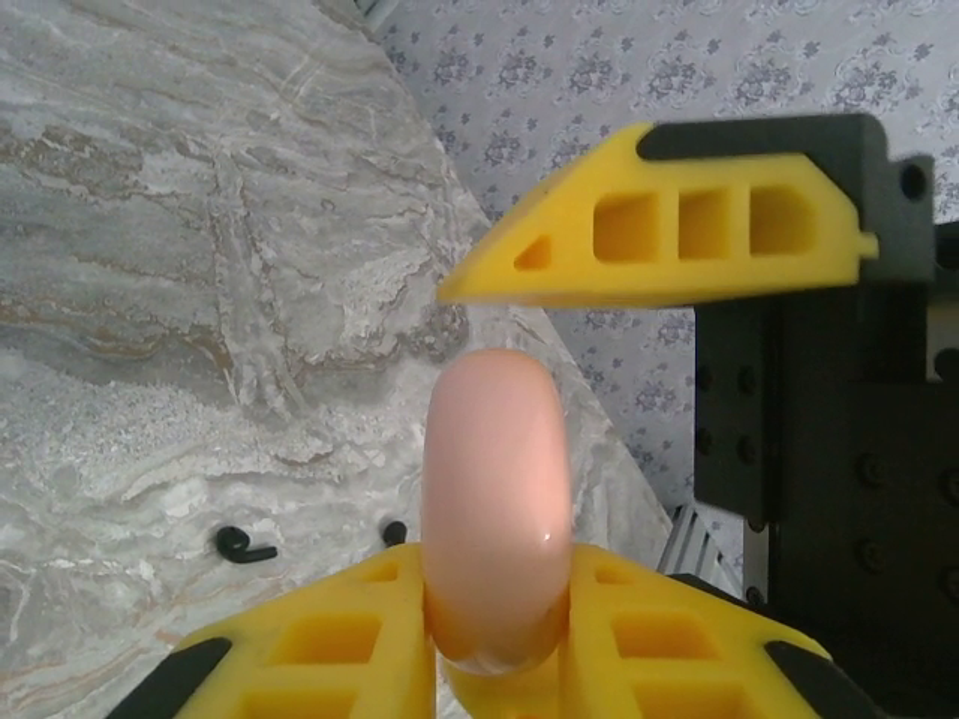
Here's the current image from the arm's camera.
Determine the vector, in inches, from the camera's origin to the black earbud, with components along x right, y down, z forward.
(-4.7, 3.6, 11.3)
